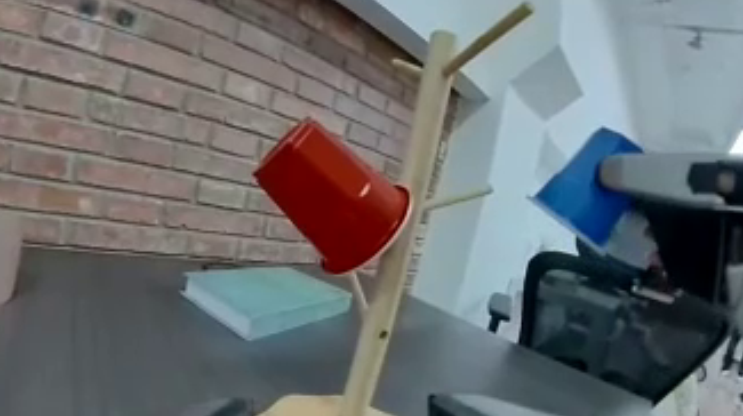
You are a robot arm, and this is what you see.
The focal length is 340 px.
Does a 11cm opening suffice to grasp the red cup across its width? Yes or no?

Yes

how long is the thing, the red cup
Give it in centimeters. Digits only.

8.2

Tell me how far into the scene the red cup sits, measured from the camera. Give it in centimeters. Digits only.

18.8

